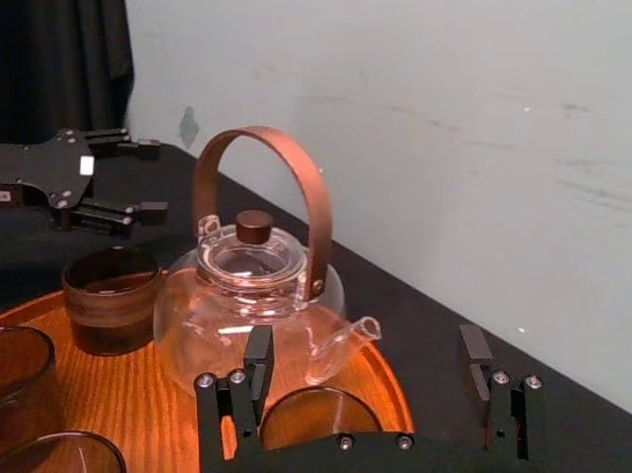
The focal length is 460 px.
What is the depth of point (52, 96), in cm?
89.6
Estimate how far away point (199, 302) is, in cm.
30.6
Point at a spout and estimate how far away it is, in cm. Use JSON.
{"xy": [330, 356], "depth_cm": 30.2}
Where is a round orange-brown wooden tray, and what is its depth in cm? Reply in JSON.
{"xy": [122, 398], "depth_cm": 31.2}
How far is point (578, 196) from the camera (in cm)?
36.8
